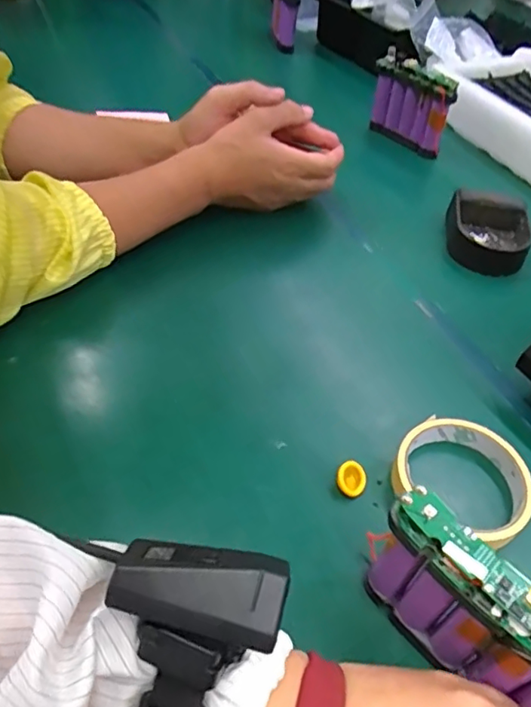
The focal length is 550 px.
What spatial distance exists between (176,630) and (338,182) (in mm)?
580

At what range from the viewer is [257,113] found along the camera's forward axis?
518mm

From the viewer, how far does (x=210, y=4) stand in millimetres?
1144

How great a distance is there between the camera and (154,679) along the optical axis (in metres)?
0.224

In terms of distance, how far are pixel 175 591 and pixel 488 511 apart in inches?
9.47

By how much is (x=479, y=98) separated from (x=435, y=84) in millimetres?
56

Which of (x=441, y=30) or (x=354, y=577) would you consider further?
(x=441, y=30)

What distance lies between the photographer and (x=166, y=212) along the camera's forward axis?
0.524m

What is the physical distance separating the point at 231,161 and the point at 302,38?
22.09 inches

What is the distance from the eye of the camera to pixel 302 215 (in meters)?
0.594

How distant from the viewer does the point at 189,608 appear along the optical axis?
21.5cm

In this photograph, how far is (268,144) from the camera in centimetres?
50.5

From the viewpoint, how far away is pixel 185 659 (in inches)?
8.52

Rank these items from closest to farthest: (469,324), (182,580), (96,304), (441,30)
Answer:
1. (182,580)
2. (96,304)
3. (469,324)
4. (441,30)

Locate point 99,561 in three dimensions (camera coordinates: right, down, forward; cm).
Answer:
(-7.0, 8.8, 23.3)

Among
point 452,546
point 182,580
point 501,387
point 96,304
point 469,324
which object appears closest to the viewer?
point 182,580

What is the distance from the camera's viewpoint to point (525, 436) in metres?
0.409

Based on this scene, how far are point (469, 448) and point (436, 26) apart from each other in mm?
699

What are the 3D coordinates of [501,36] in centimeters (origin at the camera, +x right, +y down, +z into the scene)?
(44.8, -60.1, 104.7)

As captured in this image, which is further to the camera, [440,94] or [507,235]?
[440,94]

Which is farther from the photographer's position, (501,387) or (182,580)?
(501,387)

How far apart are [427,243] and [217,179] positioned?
26.4 cm

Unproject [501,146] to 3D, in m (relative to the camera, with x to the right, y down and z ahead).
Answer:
(0.284, -0.248, 0.663)
